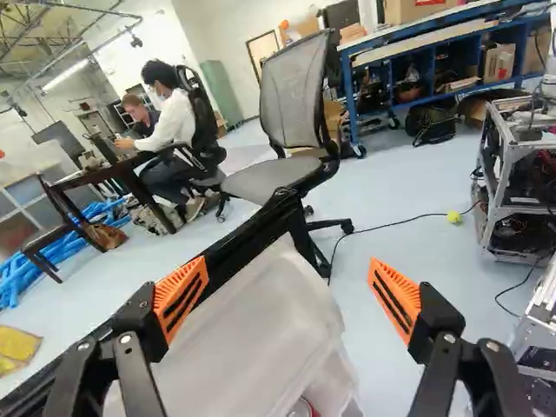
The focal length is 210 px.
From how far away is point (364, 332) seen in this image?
2.776 ft

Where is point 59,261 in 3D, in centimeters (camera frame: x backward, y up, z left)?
(-234.7, -50.8, 267.3)

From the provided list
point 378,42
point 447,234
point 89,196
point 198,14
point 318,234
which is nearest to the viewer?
point 447,234

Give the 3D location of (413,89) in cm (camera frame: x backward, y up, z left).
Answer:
(-189.8, 120.6, -117.9)

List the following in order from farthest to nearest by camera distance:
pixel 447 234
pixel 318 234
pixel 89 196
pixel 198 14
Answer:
pixel 198 14, pixel 89 196, pixel 318 234, pixel 447 234

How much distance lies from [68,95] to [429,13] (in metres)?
8.658

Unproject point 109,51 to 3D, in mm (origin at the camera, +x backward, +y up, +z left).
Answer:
(-5068, 4276, 4541)

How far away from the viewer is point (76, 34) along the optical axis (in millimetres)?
4732

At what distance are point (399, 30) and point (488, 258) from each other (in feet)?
5.702

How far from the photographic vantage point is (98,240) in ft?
7.271

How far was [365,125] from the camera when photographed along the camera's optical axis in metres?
2.865

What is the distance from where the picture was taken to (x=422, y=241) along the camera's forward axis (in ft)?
3.688

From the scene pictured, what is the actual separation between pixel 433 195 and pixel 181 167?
1984 millimetres

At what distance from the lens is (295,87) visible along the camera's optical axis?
984 millimetres

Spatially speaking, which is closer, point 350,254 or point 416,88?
point 350,254

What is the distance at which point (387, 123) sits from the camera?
8.893 feet

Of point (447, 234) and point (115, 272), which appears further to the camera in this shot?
point (115, 272)

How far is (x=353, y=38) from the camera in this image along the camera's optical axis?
172.4 cm

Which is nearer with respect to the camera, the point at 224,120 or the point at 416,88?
the point at 416,88

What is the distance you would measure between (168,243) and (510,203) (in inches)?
91.27

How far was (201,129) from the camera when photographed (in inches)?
66.54

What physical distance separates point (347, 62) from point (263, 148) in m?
2.206

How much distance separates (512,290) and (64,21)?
8.900 metres
